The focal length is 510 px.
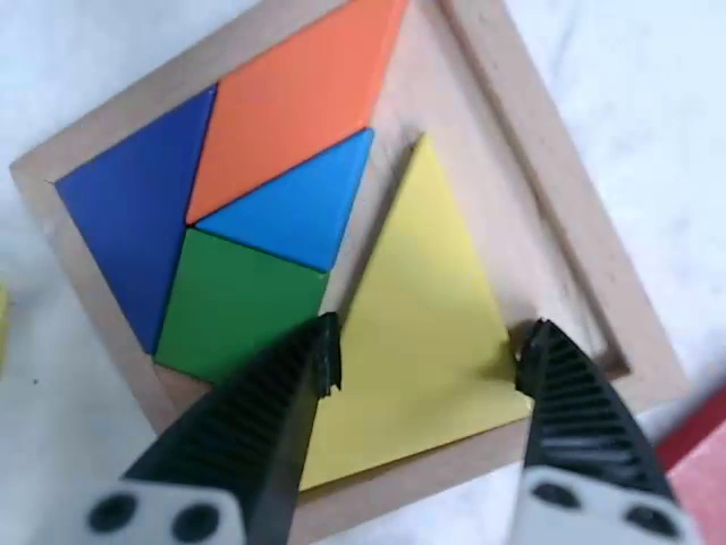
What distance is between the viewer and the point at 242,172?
14.2cm

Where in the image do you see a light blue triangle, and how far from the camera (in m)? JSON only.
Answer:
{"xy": [289, 203], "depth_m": 0.141}

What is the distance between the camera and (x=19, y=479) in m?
0.18

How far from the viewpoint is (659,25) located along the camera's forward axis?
133mm

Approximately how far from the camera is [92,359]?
167 millimetres

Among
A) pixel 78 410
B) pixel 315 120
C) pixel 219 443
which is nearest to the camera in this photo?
pixel 219 443

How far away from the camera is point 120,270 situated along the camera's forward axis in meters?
0.15

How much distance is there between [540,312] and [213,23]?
124mm

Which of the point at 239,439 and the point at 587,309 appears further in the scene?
the point at 587,309

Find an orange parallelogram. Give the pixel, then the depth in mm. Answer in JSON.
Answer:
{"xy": [294, 97], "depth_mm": 138}

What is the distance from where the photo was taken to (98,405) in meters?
0.17

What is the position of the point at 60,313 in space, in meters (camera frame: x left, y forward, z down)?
(0.101, 0.165, 0.013)

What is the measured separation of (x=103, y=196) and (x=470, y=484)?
140 millimetres

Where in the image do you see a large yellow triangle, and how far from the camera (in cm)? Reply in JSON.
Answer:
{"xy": [427, 285], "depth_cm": 14.2}

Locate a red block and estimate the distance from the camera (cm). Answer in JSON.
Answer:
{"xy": [706, 455], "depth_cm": 13.8}

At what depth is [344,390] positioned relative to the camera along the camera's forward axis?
150 millimetres

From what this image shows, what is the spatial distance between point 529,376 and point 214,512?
0.08 metres

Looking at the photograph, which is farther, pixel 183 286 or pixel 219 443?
pixel 183 286

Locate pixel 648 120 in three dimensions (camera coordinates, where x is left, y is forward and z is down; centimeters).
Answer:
(-7.3, 13.7, -4.0)

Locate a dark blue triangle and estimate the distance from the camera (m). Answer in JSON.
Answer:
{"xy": [131, 226], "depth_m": 0.149}

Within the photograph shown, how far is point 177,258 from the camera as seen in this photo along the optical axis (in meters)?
0.15

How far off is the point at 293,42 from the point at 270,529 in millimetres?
115

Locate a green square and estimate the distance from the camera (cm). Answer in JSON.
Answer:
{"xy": [238, 301], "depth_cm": 14.7}
